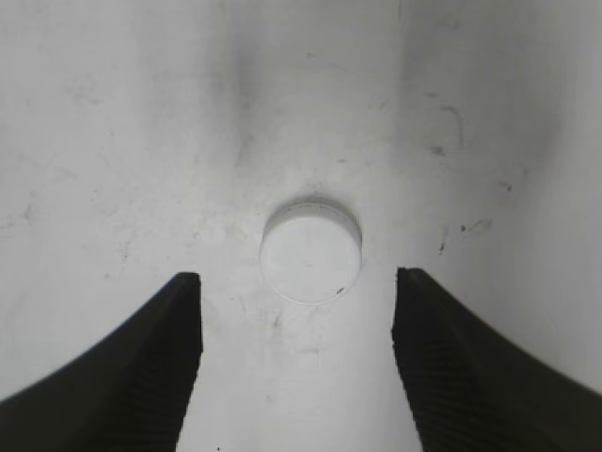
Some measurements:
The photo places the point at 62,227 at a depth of 18.3 centimeters.
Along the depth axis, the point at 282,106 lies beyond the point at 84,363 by 8.4 centimeters.
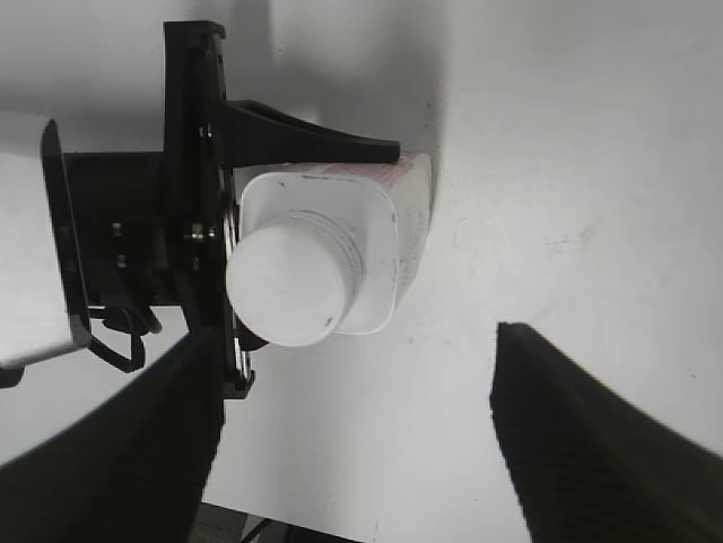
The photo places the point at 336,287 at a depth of 16.0 centimeters.
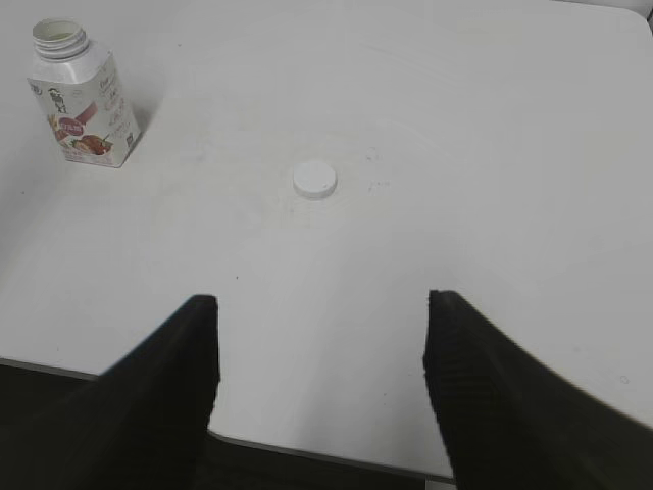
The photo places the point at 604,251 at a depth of 38.2 centimeters.
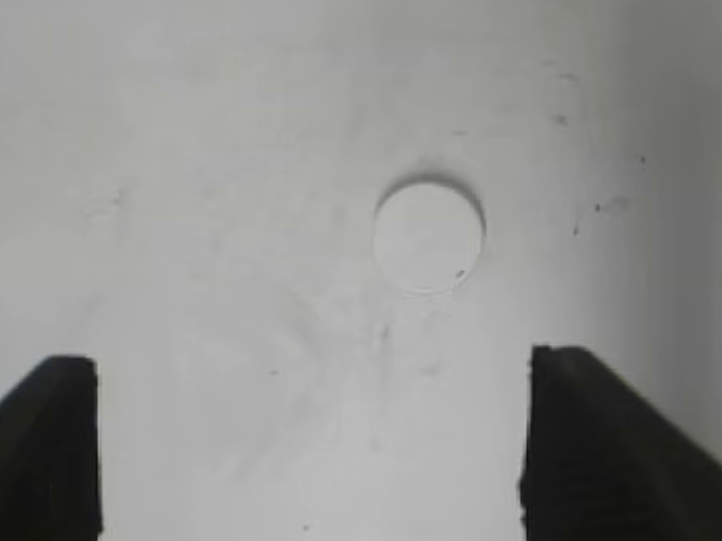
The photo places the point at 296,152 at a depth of 36.2 centimeters.
